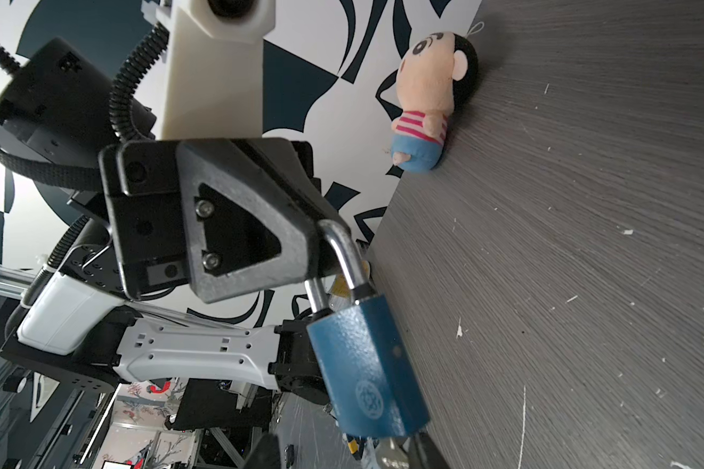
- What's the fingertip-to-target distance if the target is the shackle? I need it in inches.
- 1.9 inches
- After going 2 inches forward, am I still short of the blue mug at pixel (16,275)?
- I'd need a view that shows the blue mug, and this one doesn't.
